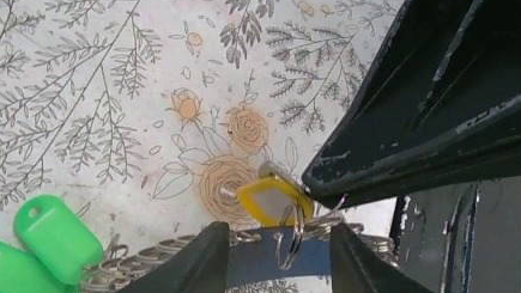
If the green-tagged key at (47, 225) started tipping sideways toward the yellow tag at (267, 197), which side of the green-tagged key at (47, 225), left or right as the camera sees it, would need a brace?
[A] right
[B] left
A
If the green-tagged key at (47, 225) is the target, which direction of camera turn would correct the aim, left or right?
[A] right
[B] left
B
